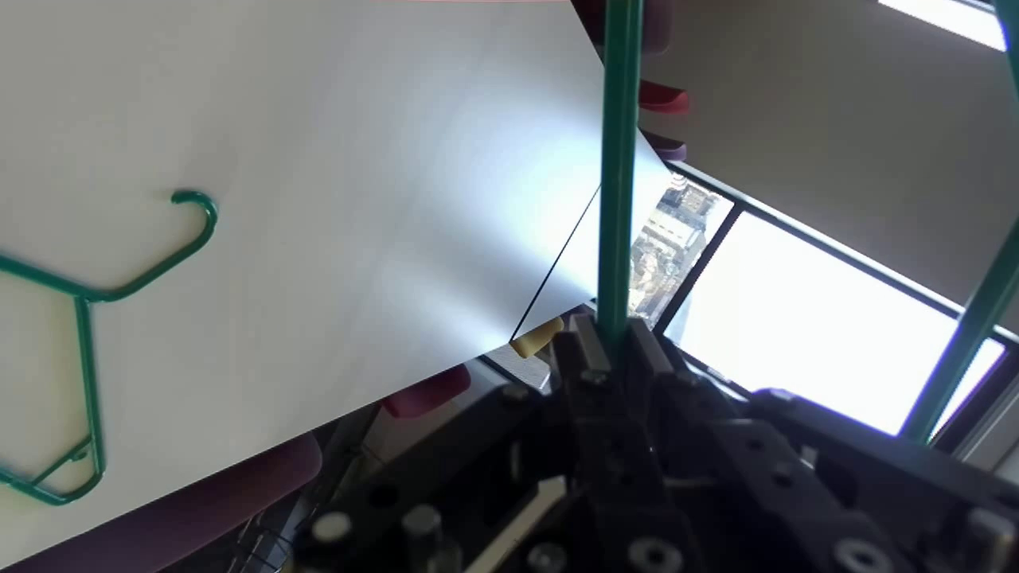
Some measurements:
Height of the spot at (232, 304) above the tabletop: 0.00m
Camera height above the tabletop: 0.35m
